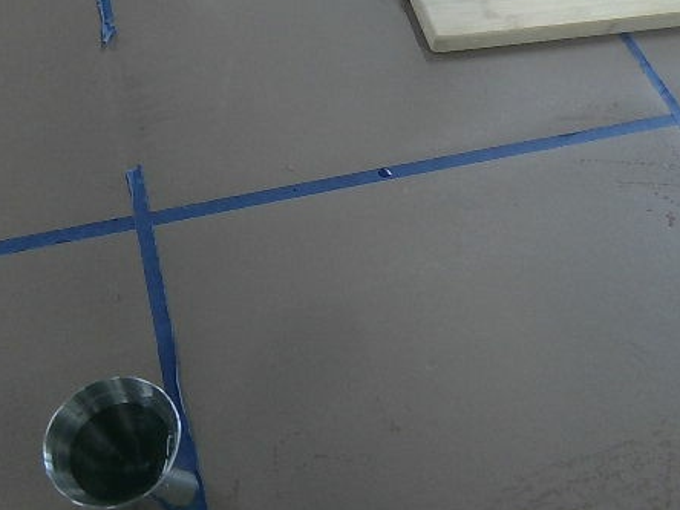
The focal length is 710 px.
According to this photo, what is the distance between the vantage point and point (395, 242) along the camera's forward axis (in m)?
0.45

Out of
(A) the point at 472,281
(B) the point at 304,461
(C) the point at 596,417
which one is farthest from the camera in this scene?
(A) the point at 472,281

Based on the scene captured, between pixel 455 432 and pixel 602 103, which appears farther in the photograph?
pixel 602 103

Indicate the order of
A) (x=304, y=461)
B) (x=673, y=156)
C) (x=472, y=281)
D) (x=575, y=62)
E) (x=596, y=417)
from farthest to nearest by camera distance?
(x=575, y=62)
(x=673, y=156)
(x=472, y=281)
(x=596, y=417)
(x=304, y=461)

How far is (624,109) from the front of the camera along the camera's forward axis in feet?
1.74

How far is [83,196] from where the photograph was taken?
0.45m

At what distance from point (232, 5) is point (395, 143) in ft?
0.57

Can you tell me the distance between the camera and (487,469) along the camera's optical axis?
15.32 inches

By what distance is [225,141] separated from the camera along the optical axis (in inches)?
18.93

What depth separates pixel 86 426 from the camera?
287 millimetres

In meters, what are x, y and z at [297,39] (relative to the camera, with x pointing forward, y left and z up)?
(0.532, 0.032, 0.162)

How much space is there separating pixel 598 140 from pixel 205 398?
33.0cm

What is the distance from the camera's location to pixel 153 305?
0.42m

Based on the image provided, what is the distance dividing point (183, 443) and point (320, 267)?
0.13m

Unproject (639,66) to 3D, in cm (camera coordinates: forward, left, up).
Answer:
(55.3, -24.1, 15.2)

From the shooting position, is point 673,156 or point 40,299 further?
point 673,156

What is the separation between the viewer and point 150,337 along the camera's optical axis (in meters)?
0.41

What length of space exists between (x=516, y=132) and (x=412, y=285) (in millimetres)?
152

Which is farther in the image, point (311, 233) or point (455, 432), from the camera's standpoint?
point (311, 233)

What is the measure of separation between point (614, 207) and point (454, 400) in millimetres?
187

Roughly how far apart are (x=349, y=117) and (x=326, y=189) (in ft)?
0.21

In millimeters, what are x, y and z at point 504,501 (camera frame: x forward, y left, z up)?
(382, -88, -132)

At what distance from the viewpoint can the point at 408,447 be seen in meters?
0.39
